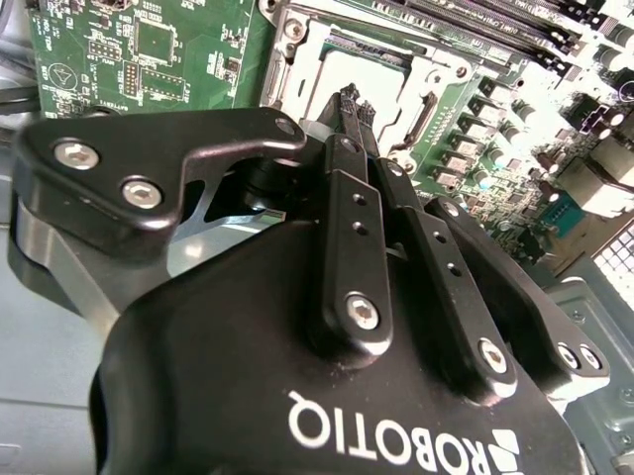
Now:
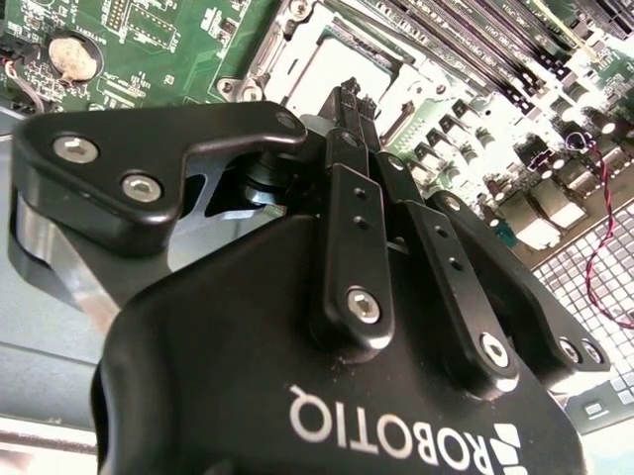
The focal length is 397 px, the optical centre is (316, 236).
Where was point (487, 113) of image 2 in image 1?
[520, 83]
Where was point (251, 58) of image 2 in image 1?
[260, 90]
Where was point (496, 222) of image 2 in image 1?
[556, 196]
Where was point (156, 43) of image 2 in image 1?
[170, 97]
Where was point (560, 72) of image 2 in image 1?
[595, 21]
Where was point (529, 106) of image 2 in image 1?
[565, 66]
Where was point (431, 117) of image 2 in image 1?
[458, 102]
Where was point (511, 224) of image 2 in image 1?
[574, 195]
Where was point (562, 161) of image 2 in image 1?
[620, 116]
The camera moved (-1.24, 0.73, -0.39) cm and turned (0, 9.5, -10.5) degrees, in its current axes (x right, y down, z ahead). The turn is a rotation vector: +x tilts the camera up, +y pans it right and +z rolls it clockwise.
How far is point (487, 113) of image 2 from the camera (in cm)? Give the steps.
Same point in image 1: (520, 83)
Lens distortion: small
Without the rotation = (520, 83) rotated by (0, -9.5, 10.5) degrees = (465, 125)
Disparity in x = 465 − 487 = -22 px
Pixels from centre = 465 − 316 = 149 px
Depth = (focal length × move right − pixels from centre × move ahead) ÷ disparity = (397 × (-1.24) − 149 × (-0.39)) ÷ (-22) = (-492.28 − (-58.11)) ÷ (-22) = -434.17 ÷ (-22) = 19.7 cm
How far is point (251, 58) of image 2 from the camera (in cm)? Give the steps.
Same point in image 1: (260, 90)
Lens distortion: small
Without the rotation = (260, 90) rotated by (0, -9.5, 10.5) degrees = (220, 71)
Disparity in x = 220 − 251 = -31 px
Pixels from centre = 220 − 316 = -96 px
Depth = (focal length × move right − pixels from centre × move ahead) ÷ disparity = (397 × (-1.24) − (-96) × (-0.39)) ÷ (-31) = (-492.28 − 37.44) ÷ (-31) = -529.72 ÷ (-31) = 17.1 cm
